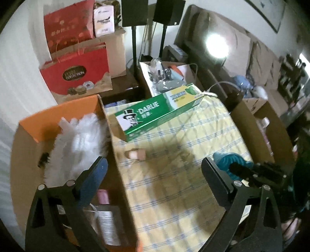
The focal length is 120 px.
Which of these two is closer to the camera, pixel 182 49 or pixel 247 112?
pixel 247 112

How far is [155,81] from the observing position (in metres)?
0.570

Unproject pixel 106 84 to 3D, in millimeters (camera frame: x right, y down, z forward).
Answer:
(-234, -196, 530)

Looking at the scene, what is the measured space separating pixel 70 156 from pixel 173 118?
0.242m

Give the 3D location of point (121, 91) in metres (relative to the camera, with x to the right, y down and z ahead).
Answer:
(-0.166, -0.169, 0.576)

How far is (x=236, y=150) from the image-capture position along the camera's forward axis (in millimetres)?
265

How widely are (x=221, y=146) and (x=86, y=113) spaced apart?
1.052 feet

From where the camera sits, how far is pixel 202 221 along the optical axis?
0.171m

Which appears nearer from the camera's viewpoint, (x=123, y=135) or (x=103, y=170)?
(x=103, y=170)

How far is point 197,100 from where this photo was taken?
0.971 ft

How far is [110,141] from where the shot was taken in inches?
7.91

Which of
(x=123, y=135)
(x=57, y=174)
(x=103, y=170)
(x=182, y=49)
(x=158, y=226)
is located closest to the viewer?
(x=103, y=170)

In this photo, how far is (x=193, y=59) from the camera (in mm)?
702

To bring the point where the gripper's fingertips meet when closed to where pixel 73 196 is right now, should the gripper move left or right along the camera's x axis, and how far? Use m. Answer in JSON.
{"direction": "left", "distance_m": 0.051}

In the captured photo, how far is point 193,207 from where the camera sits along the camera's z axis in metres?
0.189

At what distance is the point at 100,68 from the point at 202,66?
1.886 ft

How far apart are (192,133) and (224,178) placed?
8.41 inches

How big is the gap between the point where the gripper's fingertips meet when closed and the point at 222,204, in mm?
89

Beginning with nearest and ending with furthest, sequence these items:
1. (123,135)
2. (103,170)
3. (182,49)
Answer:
(103,170), (123,135), (182,49)

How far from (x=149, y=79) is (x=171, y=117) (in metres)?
0.365

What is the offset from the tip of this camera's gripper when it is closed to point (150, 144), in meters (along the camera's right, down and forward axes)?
(-0.007, 0.007, 0.124)

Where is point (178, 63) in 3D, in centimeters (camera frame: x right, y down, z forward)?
(16.3, -40.1, 69.8)

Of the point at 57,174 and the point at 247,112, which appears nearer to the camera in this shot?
the point at 57,174

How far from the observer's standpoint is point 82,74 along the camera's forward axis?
42.0cm

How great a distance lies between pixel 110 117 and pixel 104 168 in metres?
0.197

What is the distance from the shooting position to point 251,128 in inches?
10.90

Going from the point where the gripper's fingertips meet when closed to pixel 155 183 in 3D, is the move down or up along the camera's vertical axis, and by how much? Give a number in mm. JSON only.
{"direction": "down", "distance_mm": 80}
